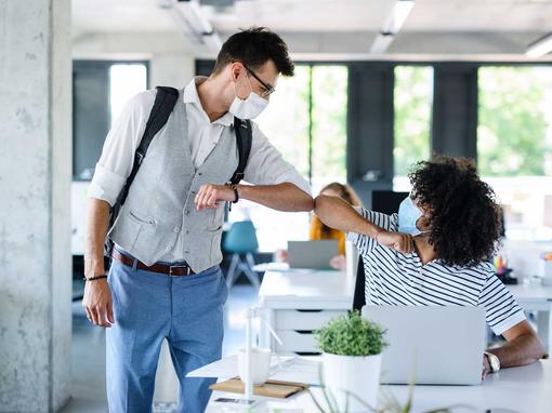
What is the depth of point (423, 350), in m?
2.053
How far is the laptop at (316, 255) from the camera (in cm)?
500.0
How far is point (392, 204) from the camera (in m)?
3.479
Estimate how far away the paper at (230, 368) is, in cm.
204.1
